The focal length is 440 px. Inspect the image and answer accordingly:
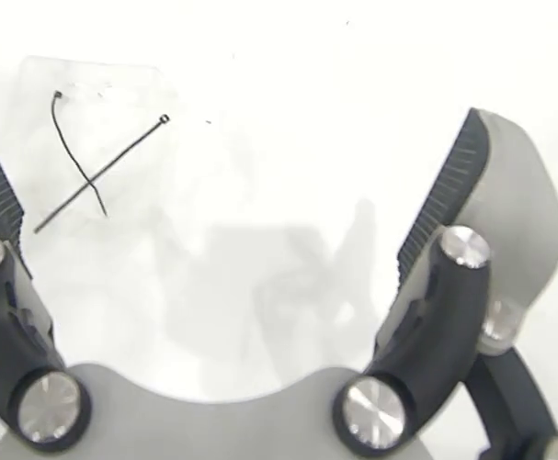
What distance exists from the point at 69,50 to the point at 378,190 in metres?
0.23

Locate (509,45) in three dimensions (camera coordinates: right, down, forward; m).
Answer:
(0.144, -0.112, 0.270)

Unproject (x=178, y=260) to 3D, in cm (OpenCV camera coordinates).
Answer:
(-5.6, 1.9, 27.5)

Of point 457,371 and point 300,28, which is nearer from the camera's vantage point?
point 457,371

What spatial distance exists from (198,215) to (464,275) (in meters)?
0.20

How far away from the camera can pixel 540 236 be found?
0.09 m

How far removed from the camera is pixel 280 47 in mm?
277

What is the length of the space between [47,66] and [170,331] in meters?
0.20

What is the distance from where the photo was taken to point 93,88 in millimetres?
283

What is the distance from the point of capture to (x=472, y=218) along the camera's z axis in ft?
0.30

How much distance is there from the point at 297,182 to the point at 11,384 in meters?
0.22

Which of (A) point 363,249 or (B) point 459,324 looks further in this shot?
(A) point 363,249

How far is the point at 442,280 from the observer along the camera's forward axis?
0.280ft

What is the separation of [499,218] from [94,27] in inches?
11.58

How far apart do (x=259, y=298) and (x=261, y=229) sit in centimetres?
3.9

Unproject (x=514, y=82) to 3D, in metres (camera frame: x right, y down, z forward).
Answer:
(0.142, -0.088, 0.270)

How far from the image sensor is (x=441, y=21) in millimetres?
272

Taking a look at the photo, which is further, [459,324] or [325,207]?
[325,207]

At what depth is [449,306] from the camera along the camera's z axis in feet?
0.28

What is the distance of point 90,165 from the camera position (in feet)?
0.92

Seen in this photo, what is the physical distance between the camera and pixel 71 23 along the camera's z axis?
28.6 centimetres
